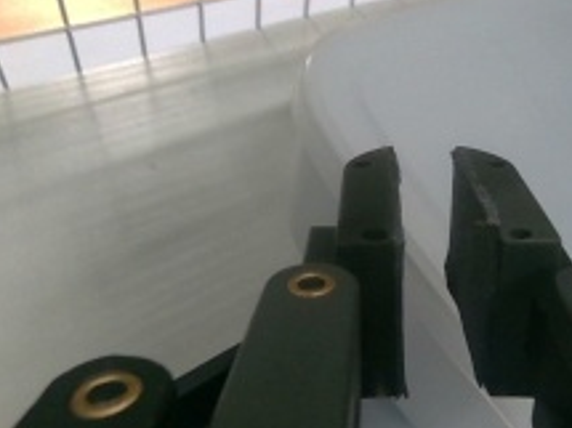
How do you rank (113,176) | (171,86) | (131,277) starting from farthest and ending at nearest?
1. (171,86)
2. (113,176)
3. (131,277)

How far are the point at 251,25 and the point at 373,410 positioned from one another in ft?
0.645

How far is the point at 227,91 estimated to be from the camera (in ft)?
0.780

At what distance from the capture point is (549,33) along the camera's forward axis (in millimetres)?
163

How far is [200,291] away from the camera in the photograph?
17.7 cm

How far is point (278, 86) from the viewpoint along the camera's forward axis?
0.242 metres

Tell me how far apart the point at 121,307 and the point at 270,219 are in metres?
0.053

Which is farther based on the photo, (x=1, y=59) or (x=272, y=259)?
(x=1, y=59)

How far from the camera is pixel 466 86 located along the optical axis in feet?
0.492

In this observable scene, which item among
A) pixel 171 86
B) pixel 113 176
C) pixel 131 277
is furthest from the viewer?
pixel 171 86

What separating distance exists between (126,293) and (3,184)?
59mm

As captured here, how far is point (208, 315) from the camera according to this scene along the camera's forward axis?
0.564 feet

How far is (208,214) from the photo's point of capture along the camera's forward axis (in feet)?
0.641

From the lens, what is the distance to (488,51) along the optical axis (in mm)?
157

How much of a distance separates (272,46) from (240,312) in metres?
0.135

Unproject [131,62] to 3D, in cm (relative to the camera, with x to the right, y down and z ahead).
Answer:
(-6.0, -6.1, 24.5)

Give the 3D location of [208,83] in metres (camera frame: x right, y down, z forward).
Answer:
(-0.030, -0.052, 0.240)

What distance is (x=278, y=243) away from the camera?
19.0 centimetres

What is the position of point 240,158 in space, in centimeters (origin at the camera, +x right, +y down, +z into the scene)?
(-1.5, -2.0, 21.4)

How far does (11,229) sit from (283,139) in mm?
93

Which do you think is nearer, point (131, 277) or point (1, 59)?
point (131, 277)

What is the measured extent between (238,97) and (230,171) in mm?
41

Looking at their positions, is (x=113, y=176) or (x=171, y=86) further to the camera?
(x=171, y=86)
